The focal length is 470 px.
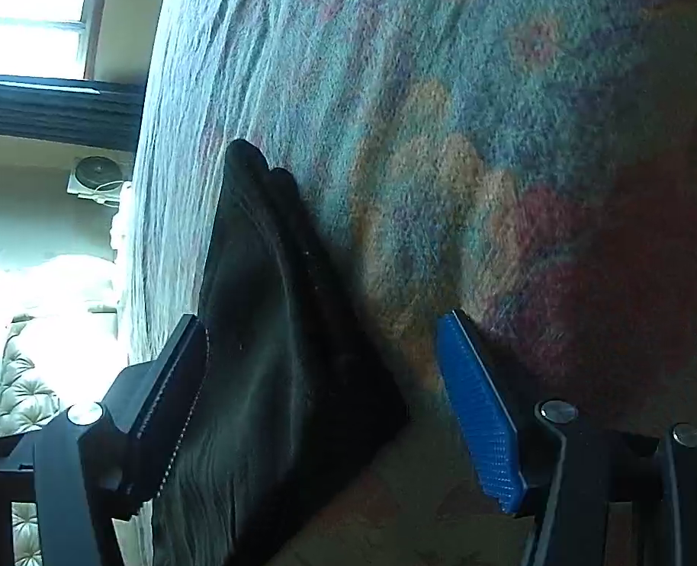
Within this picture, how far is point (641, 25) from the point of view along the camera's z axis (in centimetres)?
6.4

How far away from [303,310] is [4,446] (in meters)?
0.110

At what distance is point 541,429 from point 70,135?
379.3 cm

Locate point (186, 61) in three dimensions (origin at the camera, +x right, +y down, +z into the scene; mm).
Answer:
(-236, -316, 598)

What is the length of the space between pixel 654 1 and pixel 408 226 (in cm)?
8.9

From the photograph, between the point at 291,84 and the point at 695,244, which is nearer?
the point at 695,244

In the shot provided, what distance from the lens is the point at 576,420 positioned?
0.241ft

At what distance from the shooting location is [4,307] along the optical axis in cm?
212.5

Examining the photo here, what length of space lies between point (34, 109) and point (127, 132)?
779mm

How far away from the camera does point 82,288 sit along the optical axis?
87.15 inches

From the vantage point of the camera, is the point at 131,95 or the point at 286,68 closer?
the point at 286,68

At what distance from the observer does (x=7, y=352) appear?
1.840m

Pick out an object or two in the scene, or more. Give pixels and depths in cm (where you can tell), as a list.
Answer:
- black pants (277,357)
- floral bedspread (552,14): 8.2 cm

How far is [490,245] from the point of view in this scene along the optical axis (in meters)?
0.105

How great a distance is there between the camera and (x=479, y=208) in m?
0.108

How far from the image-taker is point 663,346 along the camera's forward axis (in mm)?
70

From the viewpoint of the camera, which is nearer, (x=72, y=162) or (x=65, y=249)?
(x=65, y=249)

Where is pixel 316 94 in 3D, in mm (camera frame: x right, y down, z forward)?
(-14, -82, 193)
